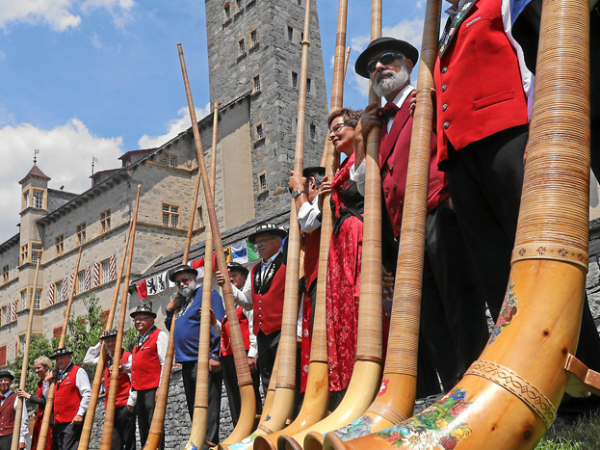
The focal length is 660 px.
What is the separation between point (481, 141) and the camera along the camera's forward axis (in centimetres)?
265

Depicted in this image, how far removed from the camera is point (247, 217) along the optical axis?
32216mm

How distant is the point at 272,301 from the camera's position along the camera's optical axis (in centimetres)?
628

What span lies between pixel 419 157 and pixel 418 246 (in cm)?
38

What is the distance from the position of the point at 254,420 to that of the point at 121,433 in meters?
4.67

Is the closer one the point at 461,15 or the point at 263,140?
the point at 461,15

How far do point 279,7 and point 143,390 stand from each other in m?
29.3

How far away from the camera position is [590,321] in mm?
2614

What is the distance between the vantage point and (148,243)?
31772 mm

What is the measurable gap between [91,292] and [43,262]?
284 inches

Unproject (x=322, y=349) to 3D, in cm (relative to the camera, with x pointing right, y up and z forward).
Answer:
(11, -64, 337)

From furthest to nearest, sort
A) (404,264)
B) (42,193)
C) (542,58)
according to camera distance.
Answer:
(42,193) > (404,264) > (542,58)

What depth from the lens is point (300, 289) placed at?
4684mm

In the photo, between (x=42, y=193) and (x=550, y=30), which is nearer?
(x=550, y=30)

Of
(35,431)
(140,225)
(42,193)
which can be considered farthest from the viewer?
(42,193)

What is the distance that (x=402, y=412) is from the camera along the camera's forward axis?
1.93m

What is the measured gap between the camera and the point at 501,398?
125 cm

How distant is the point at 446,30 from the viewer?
2951mm

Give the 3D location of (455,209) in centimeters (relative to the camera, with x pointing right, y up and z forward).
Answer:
(67, 7, 284)

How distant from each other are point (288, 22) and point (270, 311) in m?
30.5

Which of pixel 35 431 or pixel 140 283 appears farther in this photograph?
pixel 140 283

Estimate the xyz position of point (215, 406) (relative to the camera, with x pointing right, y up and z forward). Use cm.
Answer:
(-98, -209, 749)

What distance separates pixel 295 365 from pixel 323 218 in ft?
3.02
